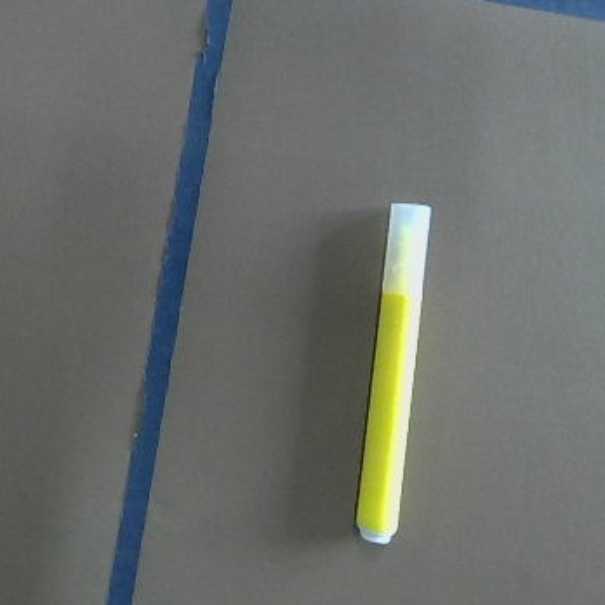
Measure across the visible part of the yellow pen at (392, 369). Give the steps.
Physical size ~ 13.3 cm
Edge pixels: (375, 541), (410, 204)
Size in pixels = sqrt((410 - 375)**2 + (541 - 204)**2) = 339 px
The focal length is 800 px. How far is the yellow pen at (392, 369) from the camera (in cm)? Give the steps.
Depth = focal length * physical size / size in pixels = 800 * 13.3 / 339 = 31.4 cm
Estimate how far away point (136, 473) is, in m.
0.323
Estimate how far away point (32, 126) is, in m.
0.323
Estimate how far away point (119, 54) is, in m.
0.324
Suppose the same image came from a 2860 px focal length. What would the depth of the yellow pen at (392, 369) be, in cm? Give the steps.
Depth = focal length * physical size / size in pixels = 2860 * 13.3 / 339 = 112.2 cm
